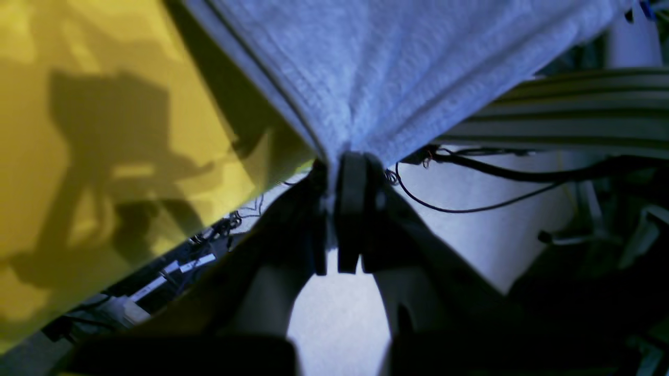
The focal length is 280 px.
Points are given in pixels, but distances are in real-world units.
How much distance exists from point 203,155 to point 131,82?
47mm

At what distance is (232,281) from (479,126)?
0.386 m

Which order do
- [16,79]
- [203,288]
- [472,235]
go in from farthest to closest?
[472,235], [16,79], [203,288]

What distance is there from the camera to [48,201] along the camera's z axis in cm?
13.0

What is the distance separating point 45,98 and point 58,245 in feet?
0.226

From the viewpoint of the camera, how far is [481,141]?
0.375m

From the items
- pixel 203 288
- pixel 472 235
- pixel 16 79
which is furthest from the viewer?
pixel 472 235

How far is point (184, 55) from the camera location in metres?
0.145

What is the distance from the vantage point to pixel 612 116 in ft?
0.818

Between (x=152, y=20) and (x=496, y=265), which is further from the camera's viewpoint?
(x=496, y=265)

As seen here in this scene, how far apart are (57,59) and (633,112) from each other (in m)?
0.390

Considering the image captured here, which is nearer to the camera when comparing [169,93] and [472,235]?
[169,93]

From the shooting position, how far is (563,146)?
296 mm

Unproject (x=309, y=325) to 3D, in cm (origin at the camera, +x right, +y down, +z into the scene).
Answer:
(-11.7, 50.6, 107.0)

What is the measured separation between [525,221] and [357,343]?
3.289 feet

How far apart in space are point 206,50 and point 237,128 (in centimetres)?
4.2

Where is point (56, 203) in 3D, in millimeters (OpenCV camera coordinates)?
(-134, 6, 132)

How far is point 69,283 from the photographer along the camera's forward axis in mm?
141

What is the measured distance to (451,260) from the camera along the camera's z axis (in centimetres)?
6.8

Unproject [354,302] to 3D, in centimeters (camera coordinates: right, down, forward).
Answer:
(5.8, 44.4, 113.5)

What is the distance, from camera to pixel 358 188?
0.099 metres

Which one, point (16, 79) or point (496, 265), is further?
point (496, 265)

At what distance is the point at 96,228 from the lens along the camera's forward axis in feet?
0.463
